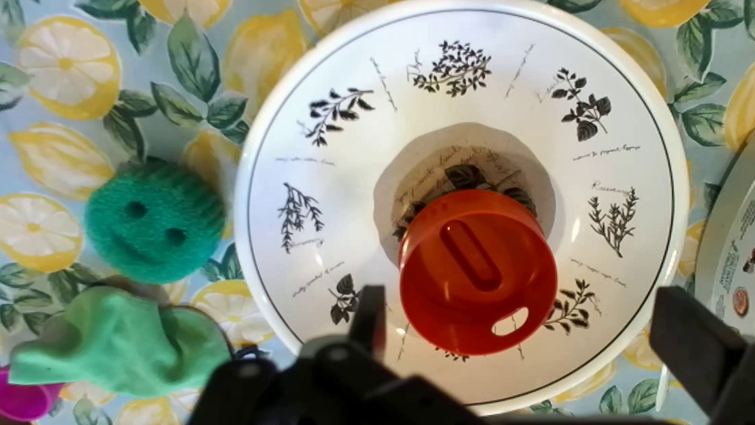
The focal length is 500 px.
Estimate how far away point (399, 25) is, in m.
0.320
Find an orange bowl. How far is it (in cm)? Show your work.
Position in the image: (478, 272)
Edges: (472, 188), (483, 356)
Span in pixels = sqrt((483 - 472)^2 + (356 - 188)^2) = 168 px
Physical span: about 13.0 cm
Distance = focal length * physical span / span in pixels = 500 * 13.0 / 168 = 38.7 cm
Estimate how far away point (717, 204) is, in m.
0.417
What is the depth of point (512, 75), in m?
0.367
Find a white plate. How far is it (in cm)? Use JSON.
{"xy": [359, 190], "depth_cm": 41.1}
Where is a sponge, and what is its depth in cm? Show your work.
Position in the image: (155, 221)
Edges: (107, 263), (206, 181)
Span in pixels = sqrt((206 - 107)^2 + (263 - 181)^2) = 129 px
Physical span: about 10.4 cm
Distance = focal length * physical span / span in pixels = 500 * 10.4 / 129 = 40.3 cm
